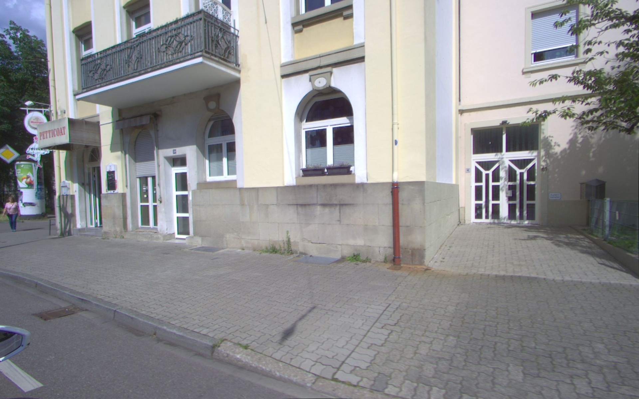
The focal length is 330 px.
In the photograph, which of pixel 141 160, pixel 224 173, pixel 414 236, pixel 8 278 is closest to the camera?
pixel 414 236

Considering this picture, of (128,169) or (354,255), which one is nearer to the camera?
(354,255)

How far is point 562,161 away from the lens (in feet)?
32.7

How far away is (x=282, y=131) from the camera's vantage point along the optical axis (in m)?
7.63

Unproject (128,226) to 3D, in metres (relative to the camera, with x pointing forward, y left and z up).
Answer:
(10.85, 6.34, -0.67)

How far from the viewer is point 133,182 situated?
1086 centimetres

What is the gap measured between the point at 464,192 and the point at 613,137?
13.7ft

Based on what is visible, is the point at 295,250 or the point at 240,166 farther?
the point at 240,166

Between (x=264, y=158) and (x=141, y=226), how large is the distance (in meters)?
5.77

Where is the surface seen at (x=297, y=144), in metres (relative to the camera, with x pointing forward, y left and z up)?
(7.61, 0.53, 1.38)

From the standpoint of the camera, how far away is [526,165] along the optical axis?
10457mm

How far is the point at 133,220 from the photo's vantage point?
35.7 ft

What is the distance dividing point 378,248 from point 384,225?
475 mm

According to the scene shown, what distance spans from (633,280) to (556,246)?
237 centimetres

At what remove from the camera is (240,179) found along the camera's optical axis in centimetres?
846

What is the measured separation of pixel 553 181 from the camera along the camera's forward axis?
10.1 metres

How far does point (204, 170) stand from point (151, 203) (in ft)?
8.87

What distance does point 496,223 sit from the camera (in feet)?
35.9

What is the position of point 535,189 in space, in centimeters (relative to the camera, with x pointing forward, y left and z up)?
(1048, -691, 51)

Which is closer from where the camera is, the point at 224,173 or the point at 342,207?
the point at 342,207

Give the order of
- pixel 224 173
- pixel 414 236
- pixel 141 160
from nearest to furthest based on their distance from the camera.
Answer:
pixel 414 236 → pixel 224 173 → pixel 141 160

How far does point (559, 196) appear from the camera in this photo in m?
10.0

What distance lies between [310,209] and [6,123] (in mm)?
27188
